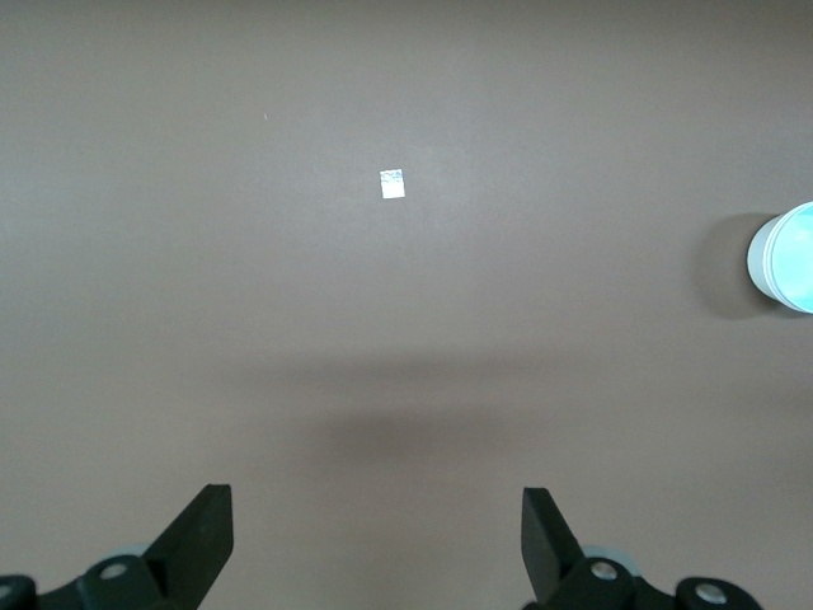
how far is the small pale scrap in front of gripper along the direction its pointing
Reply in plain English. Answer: Only counting the approach direction, the small pale scrap is forward of the fingertip plane by 40.6 centimeters.
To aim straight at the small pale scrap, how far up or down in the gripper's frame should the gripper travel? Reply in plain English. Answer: To line the gripper up with the small pale scrap in its own frame, it must move 17.7 centimeters up.
